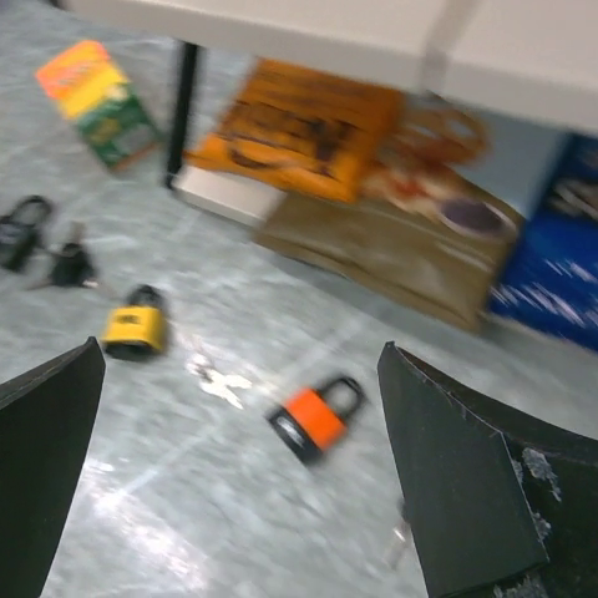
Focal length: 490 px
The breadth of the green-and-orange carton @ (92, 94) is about 7 cm.
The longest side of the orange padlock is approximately 7 cm.
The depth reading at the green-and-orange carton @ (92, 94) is 49 cm.
